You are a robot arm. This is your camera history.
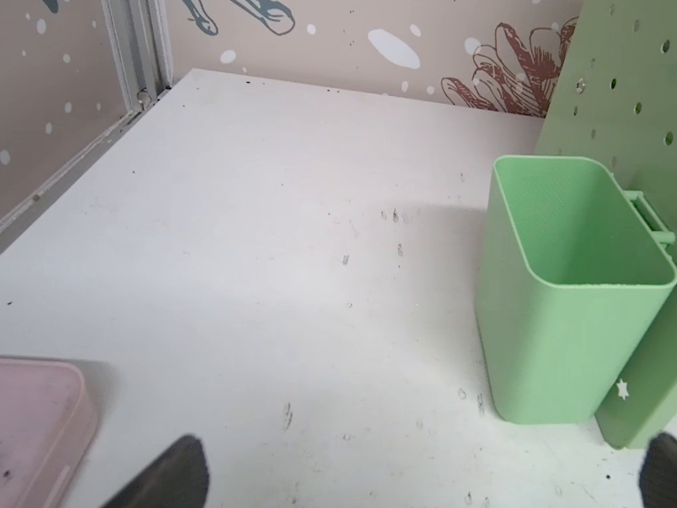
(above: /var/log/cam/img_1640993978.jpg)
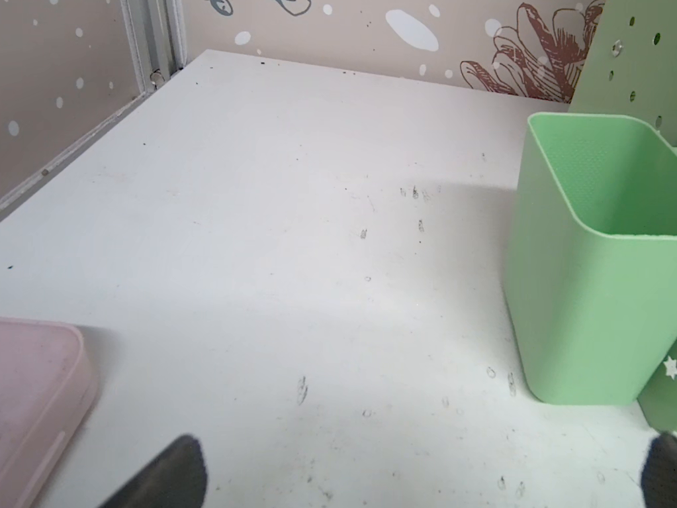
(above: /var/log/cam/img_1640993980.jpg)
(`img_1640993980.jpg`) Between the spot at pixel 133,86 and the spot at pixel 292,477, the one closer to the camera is the spot at pixel 292,477.
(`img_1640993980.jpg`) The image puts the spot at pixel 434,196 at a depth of 325mm.
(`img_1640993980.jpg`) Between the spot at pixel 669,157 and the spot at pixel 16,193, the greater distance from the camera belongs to the spot at pixel 16,193.
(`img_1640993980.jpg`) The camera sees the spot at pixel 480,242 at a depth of 288mm.
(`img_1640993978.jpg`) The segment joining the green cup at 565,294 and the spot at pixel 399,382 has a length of 115mm.
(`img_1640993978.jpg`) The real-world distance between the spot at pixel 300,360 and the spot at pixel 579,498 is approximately 152mm.
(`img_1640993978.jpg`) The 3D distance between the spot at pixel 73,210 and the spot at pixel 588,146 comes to 345mm.
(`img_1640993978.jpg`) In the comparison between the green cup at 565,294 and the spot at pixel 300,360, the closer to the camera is the green cup at 565,294.
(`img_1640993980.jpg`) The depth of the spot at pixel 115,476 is 192mm.
